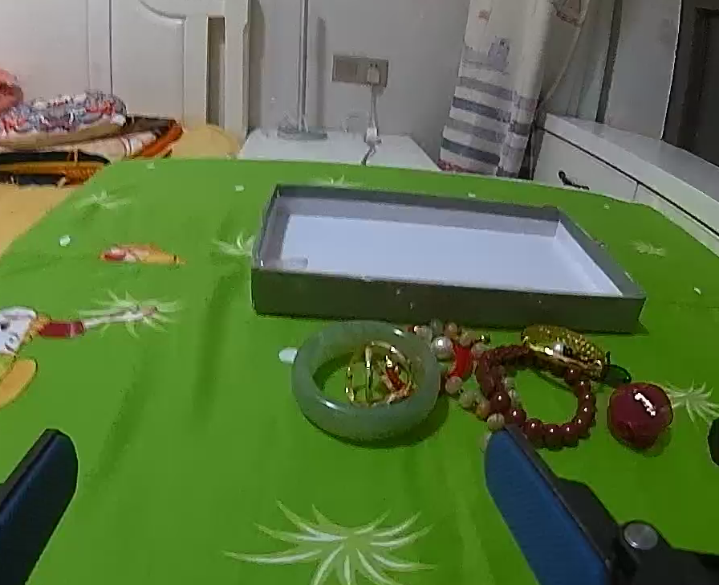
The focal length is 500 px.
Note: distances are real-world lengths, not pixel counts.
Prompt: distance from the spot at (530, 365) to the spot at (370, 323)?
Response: 4.3 in

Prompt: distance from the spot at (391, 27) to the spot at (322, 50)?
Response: 9.0 in

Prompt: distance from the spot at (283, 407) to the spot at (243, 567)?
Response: 3.7 in

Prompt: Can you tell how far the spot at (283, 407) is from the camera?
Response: 9.8 in

